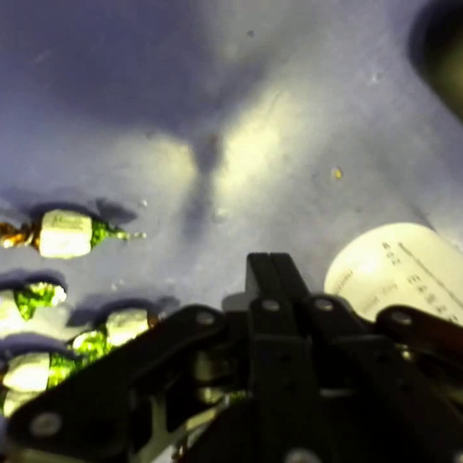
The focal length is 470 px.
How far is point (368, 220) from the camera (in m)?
0.233
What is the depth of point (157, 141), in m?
0.198
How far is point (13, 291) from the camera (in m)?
0.225
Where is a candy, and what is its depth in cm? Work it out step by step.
Location: (65, 233)
Opposite edges: (67, 258), (71, 210)
Size in pixels = sqrt((71 - 67)^2 + (258 - 210)^2) = 48 px
True size ≈ 2.1 cm
Depth = focal length * true size / size in pixels = 470 * 2.1 / 48 = 20.6 cm
